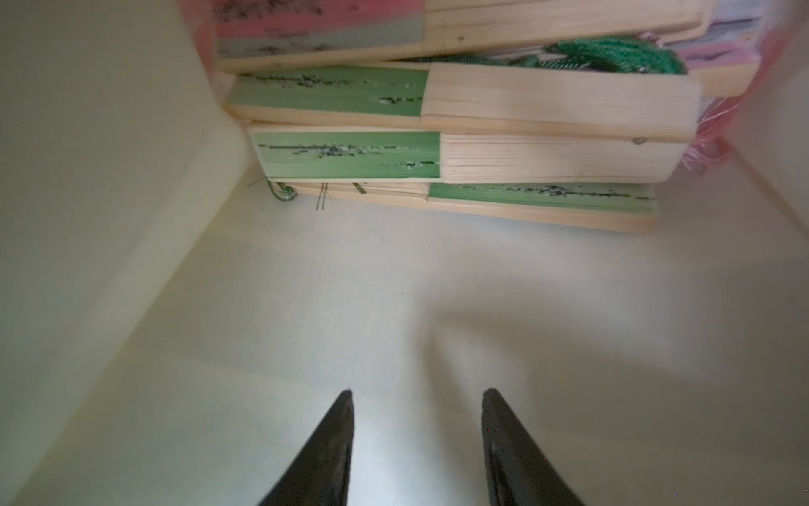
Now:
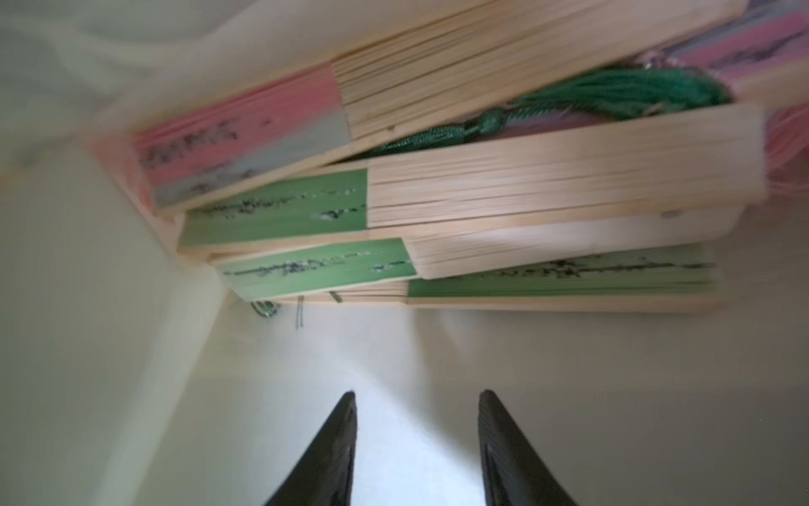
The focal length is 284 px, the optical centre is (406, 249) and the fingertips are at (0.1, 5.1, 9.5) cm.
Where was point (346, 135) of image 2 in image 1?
[421, 36]
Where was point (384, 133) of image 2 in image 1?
[453, 40]
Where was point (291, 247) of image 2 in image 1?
[337, 127]
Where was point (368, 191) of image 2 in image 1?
[427, 86]
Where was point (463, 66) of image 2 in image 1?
[526, 7]
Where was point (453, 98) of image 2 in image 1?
[511, 29]
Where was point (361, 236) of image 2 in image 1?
[413, 122]
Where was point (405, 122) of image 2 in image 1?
[472, 37]
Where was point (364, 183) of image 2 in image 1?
[424, 80]
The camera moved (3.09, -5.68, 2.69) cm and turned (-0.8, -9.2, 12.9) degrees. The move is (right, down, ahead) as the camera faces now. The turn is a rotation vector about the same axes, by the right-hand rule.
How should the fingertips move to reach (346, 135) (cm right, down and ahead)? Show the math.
In image 1: (421, 36)
Lens distortion: small, but non-square pixels can throw off triangulation
Depth by eye ≈ 10.3 cm
Right of the camera ≈ -2.2 cm
Down from the camera ≈ -3.8 cm
Offset = (right, down, depth) - fingertips = (-2.2, -3.8, 10.3) - (0.1, 5.1, 9.5) = (-2.3, -8.9, 0.8) cm
Between the fingers? no
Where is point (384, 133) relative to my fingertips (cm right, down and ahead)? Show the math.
In image 1: (453, 40)
Lens distortion: small, but non-square pixels can throw off triangulation
Depth by eye ≈ 10.1 cm
Right of the camera ≈ -0.8 cm
Down from the camera ≈ -3.9 cm
Offset = (right, down, depth) - fingertips = (-0.8, -3.9, 10.1) - (0.1, 5.1, 9.5) = (-0.9, -9.0, 0.6) cm
Between the fingers? no
